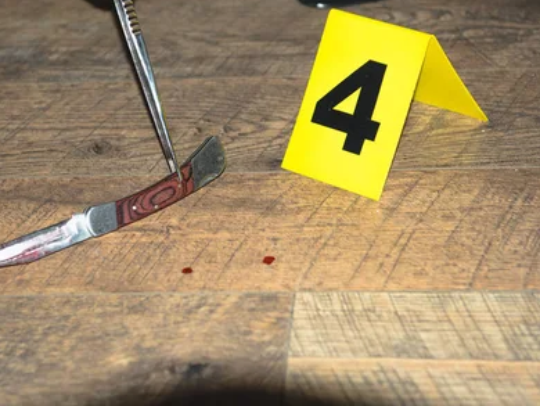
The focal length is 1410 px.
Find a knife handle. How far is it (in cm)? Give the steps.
Position in the image: (155, 197)
Edge pixels: (118, 218), (193, 176)
Span in the image = √((193 - 118)² + (218 - 176)²) = 86 px
Actual span ≈ 5.2 cm
Distance = focal length · actual span / span in the image = 1410 · 5.2 / 86 = 85.3 cm
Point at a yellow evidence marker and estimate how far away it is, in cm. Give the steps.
Position in the image: (367, 100)
Edge pixels: (306, 175), (423, 33)
Span in the image = √((423 - 306)² + (175 - 33)²) = 184 px
Actual span ≈ 11.2 cm
Distance = focal length · actual span / span in the image = 1410 · 11.2 / 184 = 85.8 cm
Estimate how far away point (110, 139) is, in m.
0.940
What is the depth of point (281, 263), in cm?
82.5
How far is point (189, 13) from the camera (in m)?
1.082
